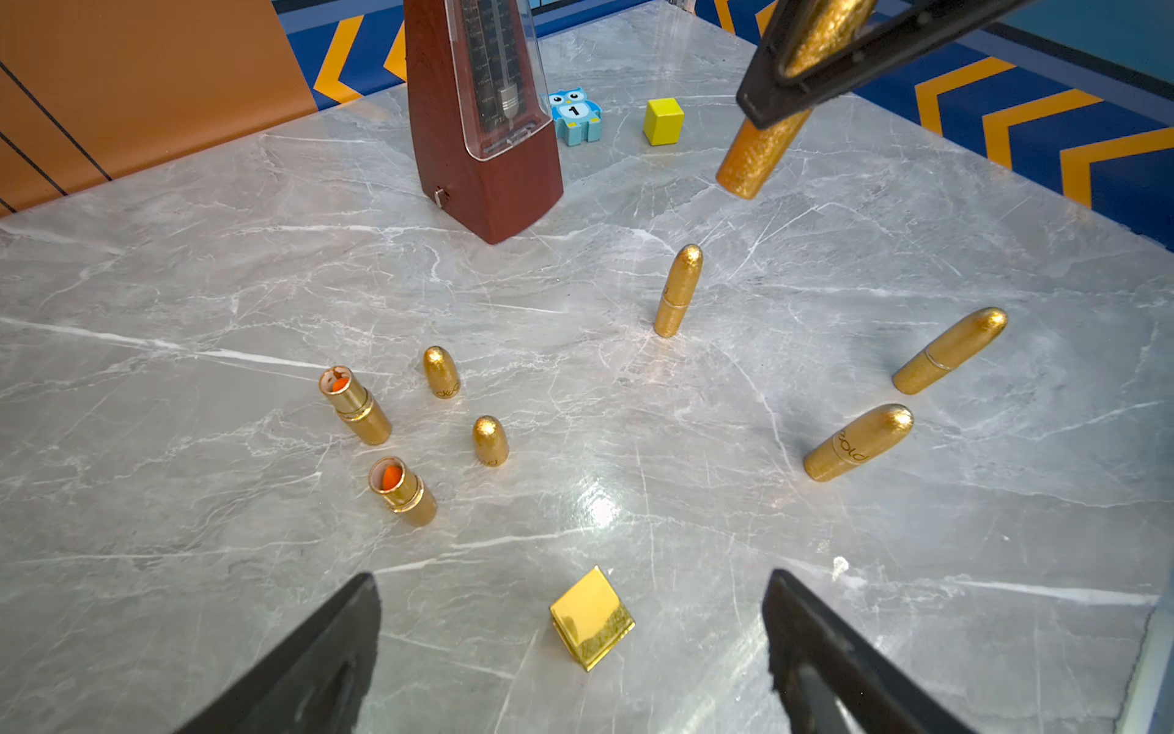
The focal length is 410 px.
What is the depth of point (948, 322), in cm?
32.3
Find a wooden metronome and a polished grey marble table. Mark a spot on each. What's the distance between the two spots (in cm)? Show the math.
Wooden metronome: pixel (490, 170), depth ≈ 30.3 cm
Polished grey marble table: pixel (191, 318), depth ≈ 29.5 cm
Offset in the image plane ≈ 23.6 cm
Depth offset = 30.3 − 29.5 = 0.8 cm
Straight-line distance = √(offset in the image plane² + depth offset²) = √(23.6² + 0.8²) = 23.6 cm
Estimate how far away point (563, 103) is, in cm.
43.3
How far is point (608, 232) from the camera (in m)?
0.36
